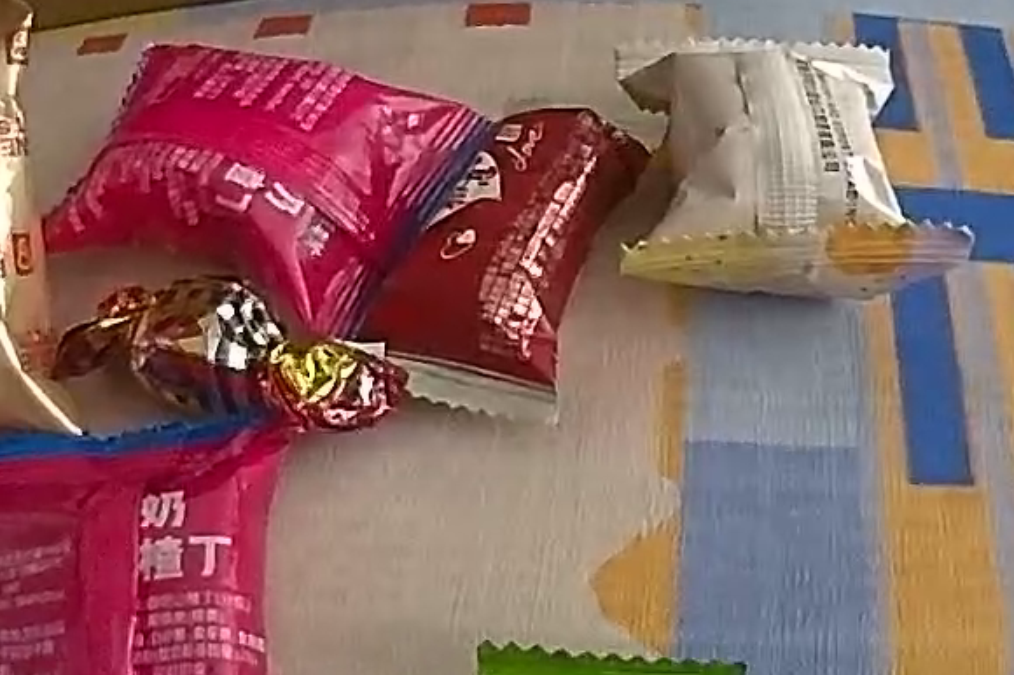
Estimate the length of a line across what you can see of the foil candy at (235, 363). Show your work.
Real size ≈ 1.9 cm
Edge pixels: (228, 414), (248, 285)
Size in the image = √((248 - 228)² + (414 - 285)²) = 131 px
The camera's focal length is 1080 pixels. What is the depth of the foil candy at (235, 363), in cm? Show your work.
Distance = focal length · real size / size in the image = 1080 · 1.9 / 131 = 15.7 cm
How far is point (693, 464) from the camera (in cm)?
15.3
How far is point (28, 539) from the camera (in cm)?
13.4
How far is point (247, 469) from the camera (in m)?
0.143
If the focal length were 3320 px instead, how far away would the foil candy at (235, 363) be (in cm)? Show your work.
Distance = focal length · real size / size in the image = 3320 · 1.9 / 131 = 48.2 cm
